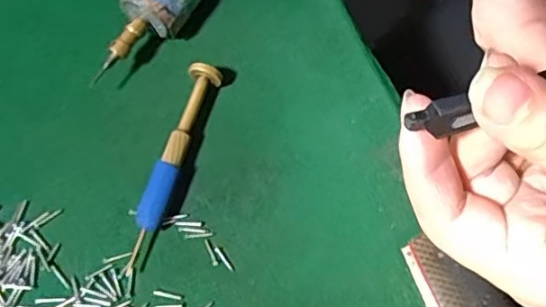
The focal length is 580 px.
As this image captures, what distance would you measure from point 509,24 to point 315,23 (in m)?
0.12

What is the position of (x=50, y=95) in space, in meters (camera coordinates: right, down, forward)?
(-0.105, -0.027, 0.289)

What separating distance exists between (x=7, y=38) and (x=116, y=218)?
113 mm

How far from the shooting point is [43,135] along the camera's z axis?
281 millimetres

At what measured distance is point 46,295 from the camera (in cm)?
25.1

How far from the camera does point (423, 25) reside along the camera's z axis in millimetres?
496

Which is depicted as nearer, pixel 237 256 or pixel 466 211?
pixel 466 211

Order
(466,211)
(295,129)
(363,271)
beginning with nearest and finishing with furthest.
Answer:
(466,211) → (363,271) → (295,129)

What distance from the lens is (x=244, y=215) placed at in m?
0.26

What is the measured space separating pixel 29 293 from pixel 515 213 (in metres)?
0.20

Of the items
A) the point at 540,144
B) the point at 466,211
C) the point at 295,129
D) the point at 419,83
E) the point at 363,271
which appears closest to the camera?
the point at 540,144

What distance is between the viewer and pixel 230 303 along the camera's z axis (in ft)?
0.80

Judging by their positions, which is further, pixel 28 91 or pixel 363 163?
pixel 28 91

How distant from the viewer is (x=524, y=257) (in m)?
0.16

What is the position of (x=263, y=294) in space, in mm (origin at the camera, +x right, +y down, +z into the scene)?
(-4, 59, 245)

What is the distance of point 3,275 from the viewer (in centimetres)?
25.4

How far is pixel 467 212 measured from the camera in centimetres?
16.7

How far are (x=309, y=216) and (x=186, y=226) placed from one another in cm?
5.4

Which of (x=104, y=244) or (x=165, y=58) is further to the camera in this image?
(x=165, y=58)

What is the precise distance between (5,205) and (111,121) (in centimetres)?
5.7

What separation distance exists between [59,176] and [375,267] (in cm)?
14.7

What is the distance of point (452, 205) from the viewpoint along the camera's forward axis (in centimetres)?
16.5

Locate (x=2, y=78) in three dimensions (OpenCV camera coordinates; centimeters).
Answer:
(-12.9, -3.6, 29.4)
